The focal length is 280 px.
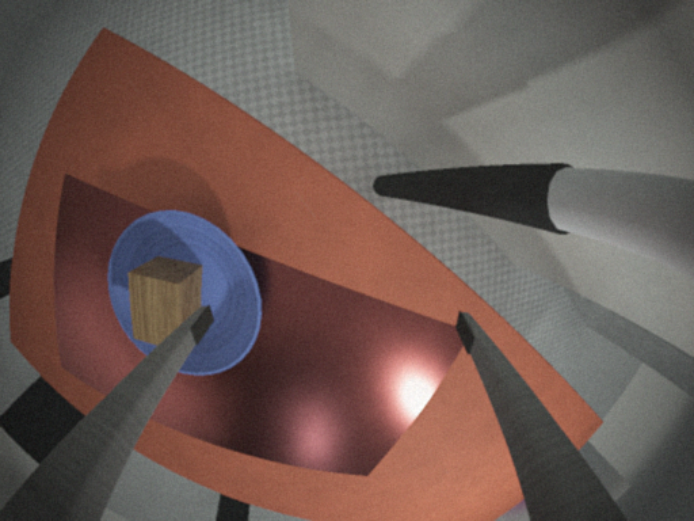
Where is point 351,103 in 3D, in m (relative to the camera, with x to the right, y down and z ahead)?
(0.018, -0.598, 0.969)

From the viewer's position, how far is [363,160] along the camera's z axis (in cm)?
111.5

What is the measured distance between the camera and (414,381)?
325mm

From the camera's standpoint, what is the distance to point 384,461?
36.7cm

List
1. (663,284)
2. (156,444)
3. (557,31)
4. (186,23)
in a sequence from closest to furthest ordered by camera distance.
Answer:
(557,31) → (156,444) → (663,284) → (186,23)

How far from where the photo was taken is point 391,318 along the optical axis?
0.972 ft

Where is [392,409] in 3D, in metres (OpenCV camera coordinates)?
(0.060, 0.195, 0.334)

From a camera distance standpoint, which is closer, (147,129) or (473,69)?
(147,129)

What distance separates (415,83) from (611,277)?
2.524 ft

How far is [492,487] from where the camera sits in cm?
47.1

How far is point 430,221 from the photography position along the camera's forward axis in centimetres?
121.9

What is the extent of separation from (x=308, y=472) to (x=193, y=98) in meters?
0.52

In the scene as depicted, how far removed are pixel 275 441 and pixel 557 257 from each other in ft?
3.30

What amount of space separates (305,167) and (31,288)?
0.44 meters

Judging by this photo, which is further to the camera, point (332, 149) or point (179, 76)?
point (332, 149)

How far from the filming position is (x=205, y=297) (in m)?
0.26

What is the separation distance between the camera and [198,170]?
9.14 inches
